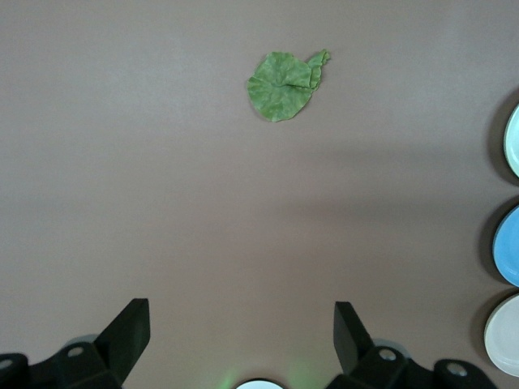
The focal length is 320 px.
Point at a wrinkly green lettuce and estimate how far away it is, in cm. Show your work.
Position in the image: (283, 83)
Opposite edges: (262, 61), (312, 95)
Span in pixels = √((312 - 262)² + (95 - 61)²) = 60 px
True span ≈ 10.3 cm
Depth = focal length · true span / span in pixels = 320 · 10.3 / 60 = 54.9 cm
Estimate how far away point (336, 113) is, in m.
0.56
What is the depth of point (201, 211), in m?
0.61
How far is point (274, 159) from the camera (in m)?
0.58
